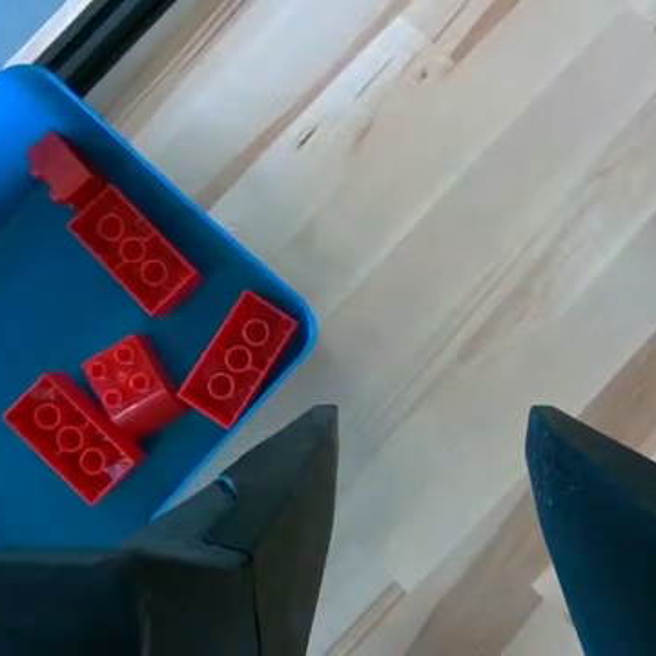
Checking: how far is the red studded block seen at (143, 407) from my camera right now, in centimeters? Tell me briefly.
The range from the camera to the red studded block seen at (143, 407) is 30.0 centimeters.
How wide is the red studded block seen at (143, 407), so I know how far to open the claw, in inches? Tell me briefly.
Measured across, the red studded block seen at (143, 407) comes to 1.4 inches.
